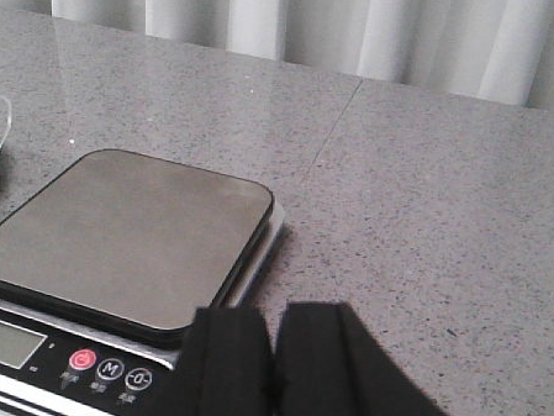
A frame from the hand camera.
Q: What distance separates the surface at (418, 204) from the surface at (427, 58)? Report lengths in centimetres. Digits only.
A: 26.2
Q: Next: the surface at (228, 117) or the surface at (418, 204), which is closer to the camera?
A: surface at (418, 204)
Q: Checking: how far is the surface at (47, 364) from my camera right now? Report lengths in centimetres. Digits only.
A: 28.2
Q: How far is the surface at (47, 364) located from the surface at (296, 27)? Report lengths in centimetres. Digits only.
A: 49.9
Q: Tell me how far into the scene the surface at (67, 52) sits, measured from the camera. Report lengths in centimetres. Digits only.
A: 65.5
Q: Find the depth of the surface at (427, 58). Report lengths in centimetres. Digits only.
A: 66.0
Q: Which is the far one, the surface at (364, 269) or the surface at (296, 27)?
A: surface at (296, 27)
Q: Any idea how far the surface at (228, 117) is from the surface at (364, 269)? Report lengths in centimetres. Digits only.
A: 22.8
